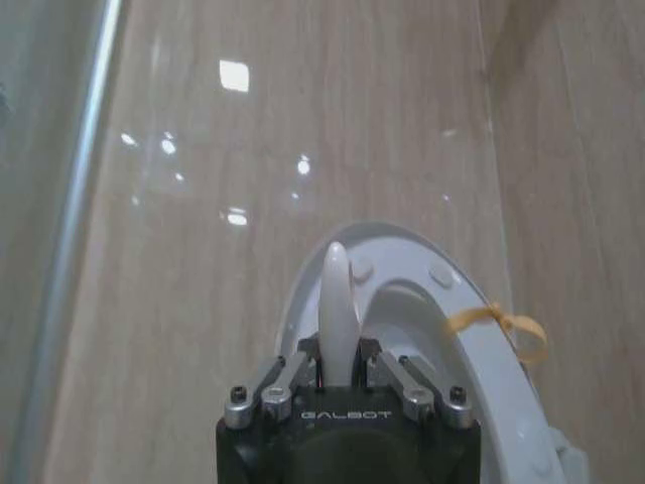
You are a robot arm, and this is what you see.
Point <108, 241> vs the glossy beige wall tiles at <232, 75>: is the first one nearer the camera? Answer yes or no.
yes

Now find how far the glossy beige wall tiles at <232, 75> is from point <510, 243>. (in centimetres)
85.3 centimetres

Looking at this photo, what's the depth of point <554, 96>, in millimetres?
834 millimetres

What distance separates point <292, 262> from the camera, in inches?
30.7 inches

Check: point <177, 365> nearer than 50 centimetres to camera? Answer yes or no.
no

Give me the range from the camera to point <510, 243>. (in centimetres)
92.8 centimetres

